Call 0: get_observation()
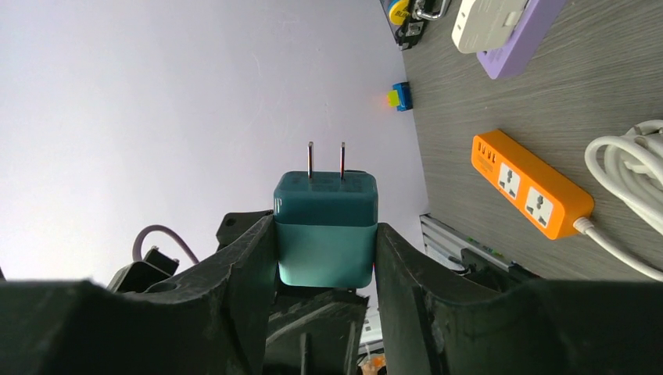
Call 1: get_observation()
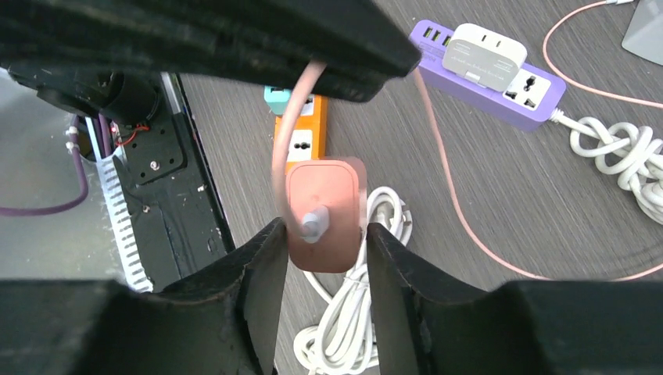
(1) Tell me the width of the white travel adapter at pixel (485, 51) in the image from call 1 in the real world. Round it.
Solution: about 6 cm
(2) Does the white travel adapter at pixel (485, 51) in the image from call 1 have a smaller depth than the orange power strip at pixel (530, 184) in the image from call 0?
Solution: yep
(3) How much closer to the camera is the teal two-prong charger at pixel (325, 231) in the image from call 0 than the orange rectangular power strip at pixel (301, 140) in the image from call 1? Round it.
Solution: 22 cm
